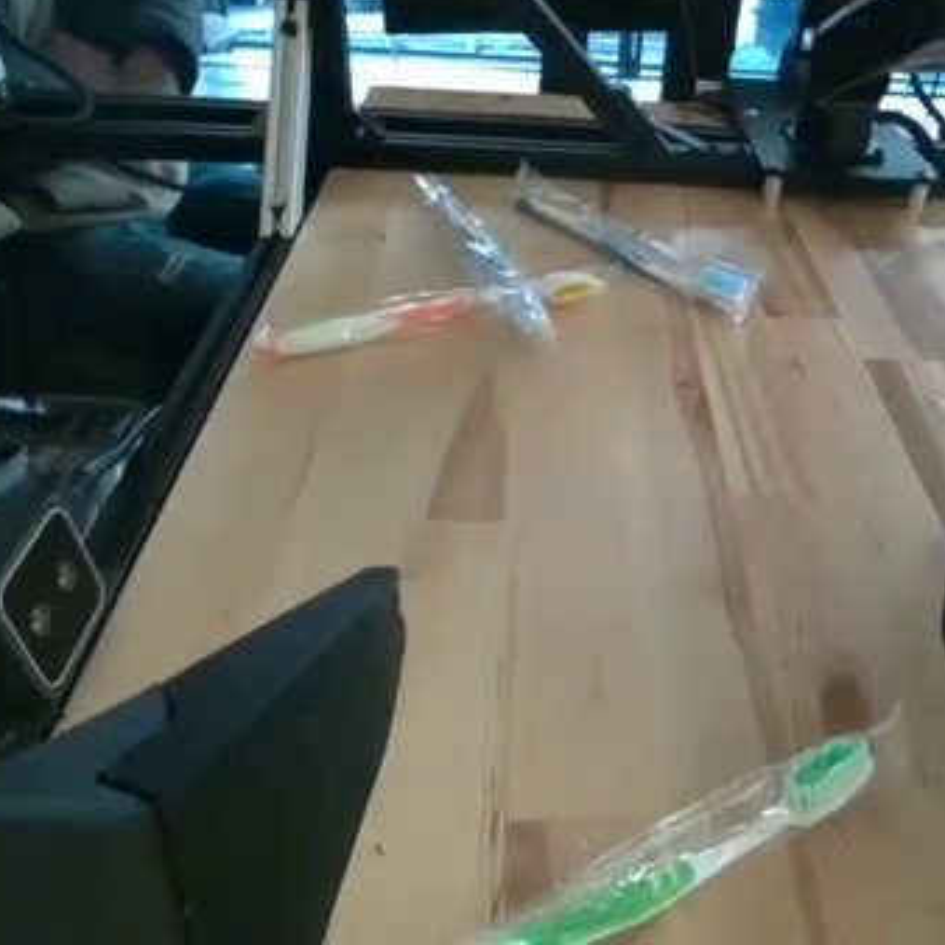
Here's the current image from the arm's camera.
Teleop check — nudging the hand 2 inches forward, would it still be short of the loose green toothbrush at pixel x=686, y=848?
Yes.
